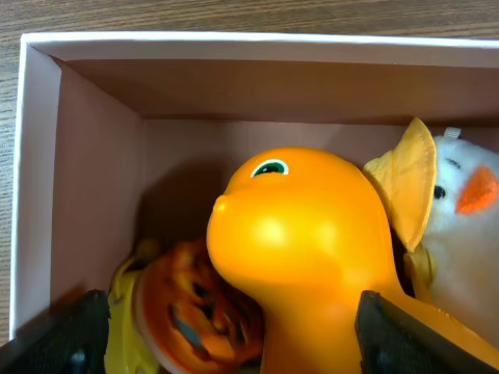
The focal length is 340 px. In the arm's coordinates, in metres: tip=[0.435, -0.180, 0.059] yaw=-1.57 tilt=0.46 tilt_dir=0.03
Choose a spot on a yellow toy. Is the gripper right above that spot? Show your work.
Yellow toy: pixel (299, 235)
Spot straight below the gripper: (232, 290)
Gap right in the picture ≈ 0.021 m
Gap up in the picture ≈ 0.020 m
Picture right, in the arm's axes = (cos(yaw), sin(yaw)) = (cos(-1.57), sin(-1.57)) = (0.001, -1.000)
Picture up, in the arm's axes = (-sin(yaw), cos(yaw)) = (1.000, 0.001)
Move = gap right × picture right + gap up × picture up = 0.021 × (0.001, -1.000) + 0.020 × (1.000, 0.001) = (0.020, -0.021) m
Target = tip + move = (0.435, -0.180) + (0.020, -0.021) = (0.455, -0.201) m
Length of the move = √(0.020² + (-0.021)²) = 0.029 m
Lined up (within 0.02 m)? 0.029 ≥ 0.02, so no
